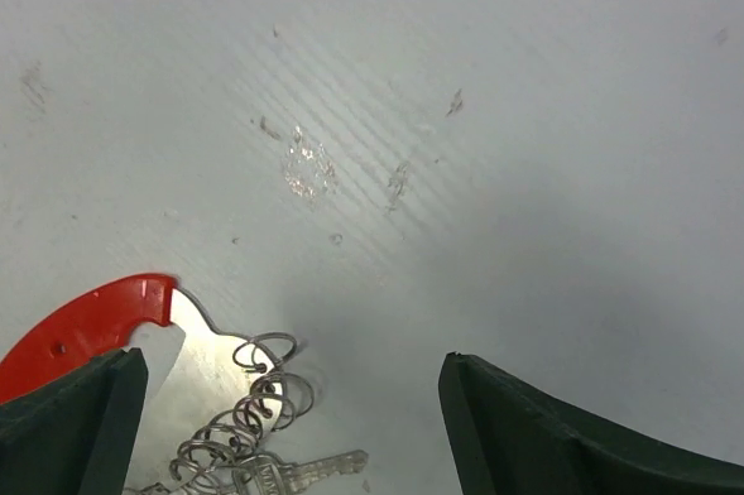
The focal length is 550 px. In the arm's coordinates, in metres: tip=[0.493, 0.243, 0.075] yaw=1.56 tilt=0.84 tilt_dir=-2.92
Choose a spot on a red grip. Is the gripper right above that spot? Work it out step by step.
Red grip: at (91, 323)
Where the gripper would land: (329, 335)
Offset right in the image ≈ -0.101 m
Offset up in the image ≈ 0.001 m
Image right, in the arm's axes = (cos(yaw), sin(yaw)) = (cos(1.56), sin(1.56)) = (0.011, 1.000)
Image up, in the arm's axes = (-sin(yaw), cos(yaw)) = (-1.000, 0.011)
Move = offset right × image right + offset up × image up = -0.101 × (0.011, 1.000) + 0.001 × (-1.000, 0.011) = (-0.002, -0.101) m
Target = tip + move = (0.493, 0.243) + (-0.002, -0.101) = (0.491, 0.142) m
Length of the move = √((-0.002)² + (-0.101)²) = 0.101 m
Lined up (within 0.02 m)? 0.101 ≥ 0.02, so no
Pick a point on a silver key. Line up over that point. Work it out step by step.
Silver key: at (281, 479)
Where the gripper would land: (329, 335)
Offset right in the image ≈ -0.019 m
Offset up in the image ≈ -0.057 m
Image right, in the arm's axes = (cos(yaw), sin(yaw)) = (cos(1.56), sin(1.56)) = (0.011, 1.000)
Image up, in the arm's axes = (-sin(yaw), cos(yaw)) = (-1.000, 0.011)
Move = offset right × image right + offset up × image up = -0.019 × (0.011, 1.000) + (-0.057) × (-1.000, 0.011) = (0.057, -0.020) m
Target = tip + move = (0.493, 0.243) + (0.057, -0.020) = (0.550, 0.223) m
Length of the move = √(0.057² + (-0.020)²) = 0.060 m
Lined up before moving (within 0.02 m)? 0.060 ≥ 0.02, so no
